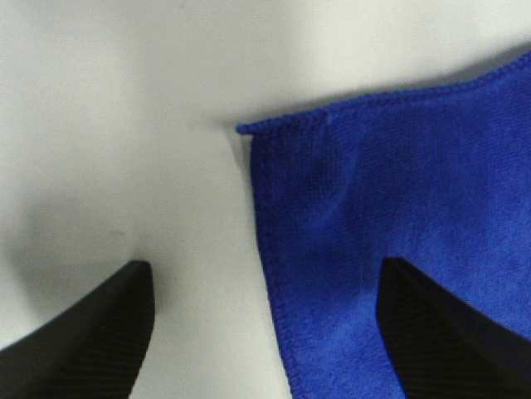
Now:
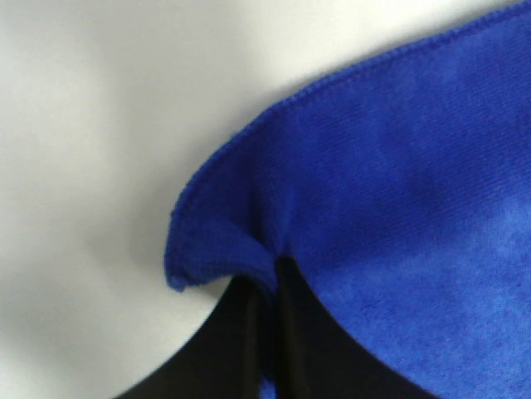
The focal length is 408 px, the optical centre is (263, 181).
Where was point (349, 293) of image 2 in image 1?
[484, 247]
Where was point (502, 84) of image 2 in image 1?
out of view
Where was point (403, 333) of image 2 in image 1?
[518, 292]
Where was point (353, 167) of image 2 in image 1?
[516, 133]
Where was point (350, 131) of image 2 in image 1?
[521, 99]
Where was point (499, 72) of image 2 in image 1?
out of view
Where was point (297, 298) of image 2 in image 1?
on the gripper
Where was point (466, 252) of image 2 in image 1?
out of view
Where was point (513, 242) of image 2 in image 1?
out of view
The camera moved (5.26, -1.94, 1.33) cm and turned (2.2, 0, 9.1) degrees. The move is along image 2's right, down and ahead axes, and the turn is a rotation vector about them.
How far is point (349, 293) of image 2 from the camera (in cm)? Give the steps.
Match in image 1: (484, 247)
Lens distortion: small
Without the rotation = (484, 247) rotated by (-2.2, 0, -9.1) degrees = (494, 227)
Parallax in x = 494 − 349 = 145 px
Pixels from centre = 494 − 263 = 231 px
Depth = (focal length × move right − pixels from centre × move ahead) ÷ parallax = (408 × 5.26 − 231 × 1.33) ÷ 145 = (2146.08 − 307.23) ÷ 145 = 1838.85 ÷ 145 = 12.7 cm
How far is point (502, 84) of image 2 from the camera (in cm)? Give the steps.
Match in image 1: out of view, so can't triangulate
Estimated depth ≈ 12.4 cm
